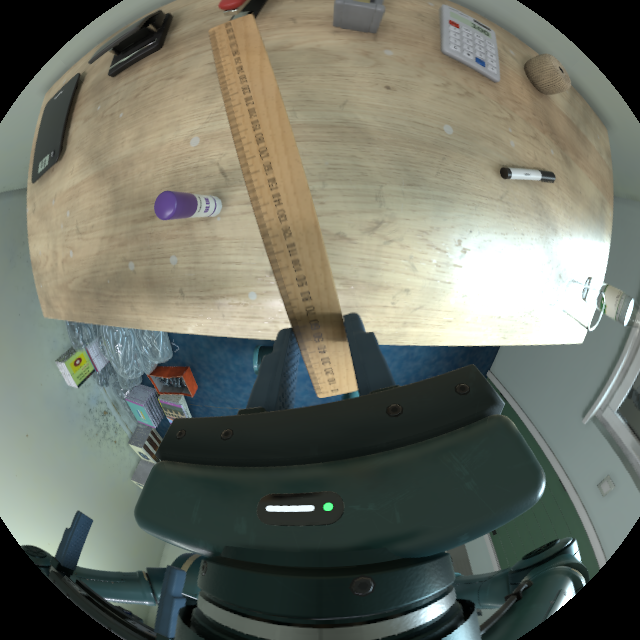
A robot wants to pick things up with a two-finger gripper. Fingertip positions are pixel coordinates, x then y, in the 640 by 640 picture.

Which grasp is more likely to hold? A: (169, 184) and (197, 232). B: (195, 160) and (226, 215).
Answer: A

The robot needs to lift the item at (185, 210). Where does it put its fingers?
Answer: [[182, 230], [187, 180]]

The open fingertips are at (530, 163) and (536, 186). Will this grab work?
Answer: Yes

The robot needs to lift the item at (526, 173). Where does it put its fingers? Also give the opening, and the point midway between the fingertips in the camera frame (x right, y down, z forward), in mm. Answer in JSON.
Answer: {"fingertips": [[525, 162], [530, 187]], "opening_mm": 38, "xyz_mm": [308, -214, 181]}

